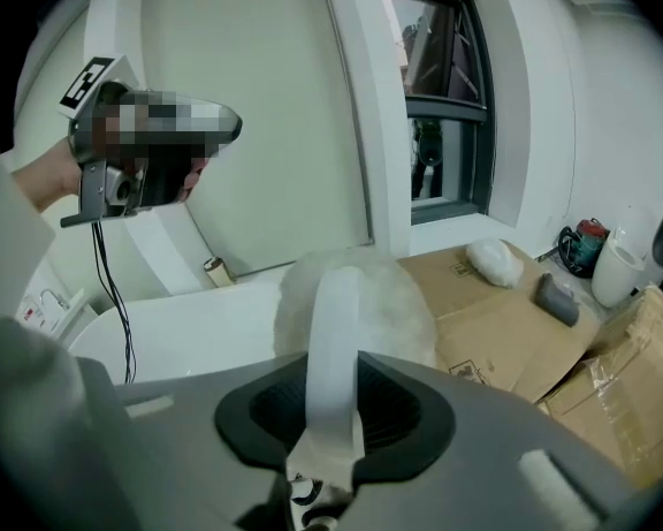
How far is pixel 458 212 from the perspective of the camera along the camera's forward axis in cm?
95.0

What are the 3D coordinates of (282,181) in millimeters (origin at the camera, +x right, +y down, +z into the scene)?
(-199, -339, 659)

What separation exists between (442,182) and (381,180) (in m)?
0.905

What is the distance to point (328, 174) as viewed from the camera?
662mm

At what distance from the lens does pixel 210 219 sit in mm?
703

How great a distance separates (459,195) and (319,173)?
1095mm

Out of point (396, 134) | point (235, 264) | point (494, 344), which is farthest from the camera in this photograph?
point (235, 264)

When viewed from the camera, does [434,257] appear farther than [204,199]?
No

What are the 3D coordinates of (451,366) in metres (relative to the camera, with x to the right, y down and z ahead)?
(0.222, 0.188, 0.252)

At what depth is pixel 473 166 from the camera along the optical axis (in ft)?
2.808

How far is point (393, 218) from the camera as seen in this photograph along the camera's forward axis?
596 millimetres

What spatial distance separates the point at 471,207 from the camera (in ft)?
3.121

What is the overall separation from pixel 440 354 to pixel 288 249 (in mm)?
735

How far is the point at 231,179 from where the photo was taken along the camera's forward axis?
0.627m

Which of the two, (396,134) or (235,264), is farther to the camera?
(235,264)

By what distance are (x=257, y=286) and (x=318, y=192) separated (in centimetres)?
44.8

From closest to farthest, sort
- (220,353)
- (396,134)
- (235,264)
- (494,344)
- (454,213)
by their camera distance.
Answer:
1. (494,344)
2. (396,134)
3. (220,353)
4. (235,264)
5. (454,213)

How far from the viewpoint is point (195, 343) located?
0.523 m

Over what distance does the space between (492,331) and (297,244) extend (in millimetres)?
779

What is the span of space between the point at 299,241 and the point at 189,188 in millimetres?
665

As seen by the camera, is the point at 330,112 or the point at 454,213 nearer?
the point at 330,112

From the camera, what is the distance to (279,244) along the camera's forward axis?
2.655 ft

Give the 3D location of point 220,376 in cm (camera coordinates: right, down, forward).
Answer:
(-5.2, 5.0, 6.5)
